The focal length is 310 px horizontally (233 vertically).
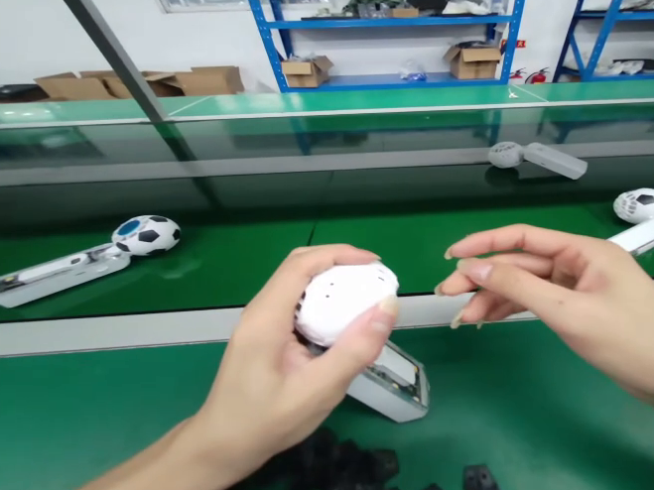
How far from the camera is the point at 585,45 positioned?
5.847 ft

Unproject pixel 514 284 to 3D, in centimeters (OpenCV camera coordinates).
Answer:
(9.1, 2.8, 14.4)

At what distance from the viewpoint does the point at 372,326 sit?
6.19 inches

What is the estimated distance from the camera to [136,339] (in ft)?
1.722

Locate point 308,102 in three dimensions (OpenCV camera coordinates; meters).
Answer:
(-0.190, -1.599, 2.539)

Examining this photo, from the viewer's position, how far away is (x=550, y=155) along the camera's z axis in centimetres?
43.0

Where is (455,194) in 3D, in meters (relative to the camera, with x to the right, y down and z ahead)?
(0.245, -0.124, 0.556)

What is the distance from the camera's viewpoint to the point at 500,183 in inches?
20.61

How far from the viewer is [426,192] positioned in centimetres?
57.0

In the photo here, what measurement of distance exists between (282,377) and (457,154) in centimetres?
54.6

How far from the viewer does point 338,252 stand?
17.5cm

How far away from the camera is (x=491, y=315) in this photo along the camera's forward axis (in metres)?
0.183

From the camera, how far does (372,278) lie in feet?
0.583
